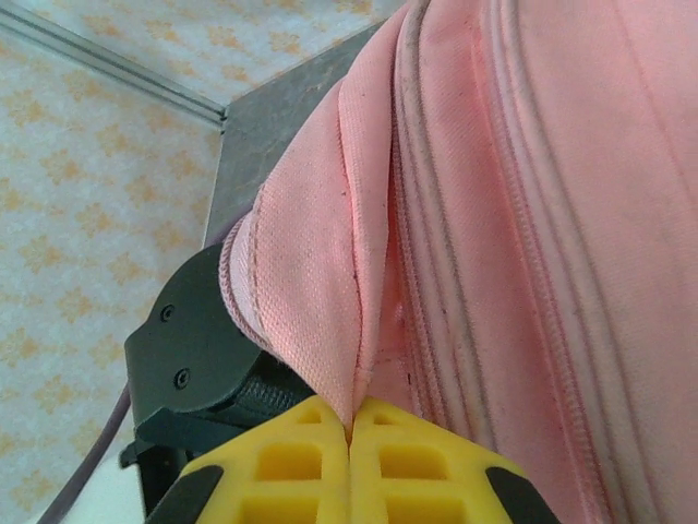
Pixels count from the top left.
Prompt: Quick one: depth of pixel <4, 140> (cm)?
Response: Approximately 62.5 cm.

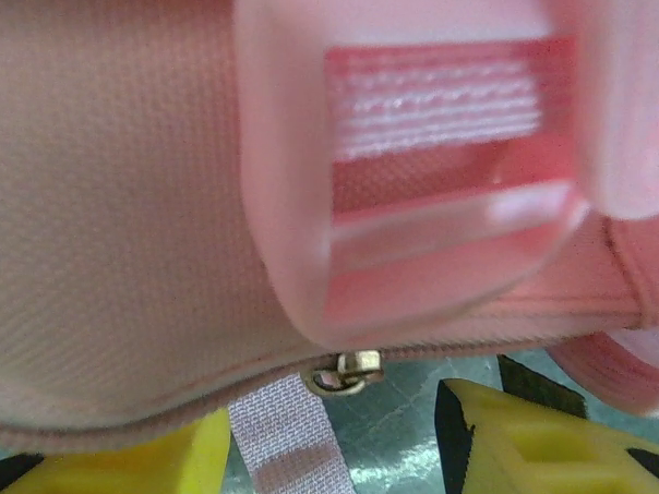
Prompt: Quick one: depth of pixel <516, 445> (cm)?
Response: Approximately 6.9 cm.

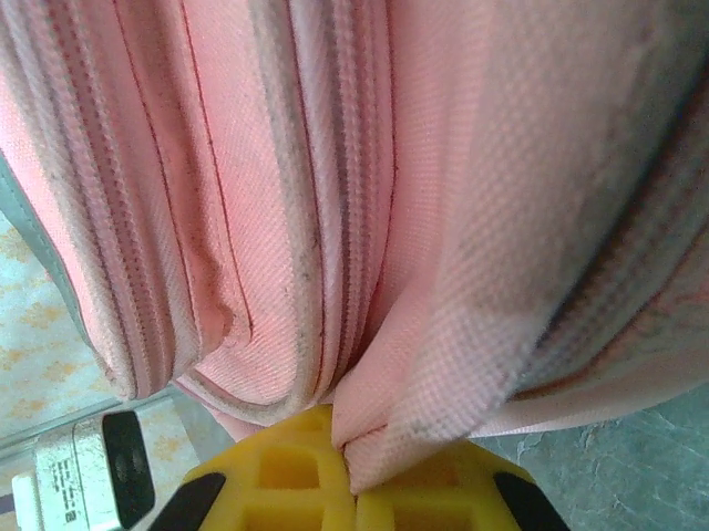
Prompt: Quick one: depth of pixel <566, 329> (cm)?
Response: Approximately 5.2 cm.

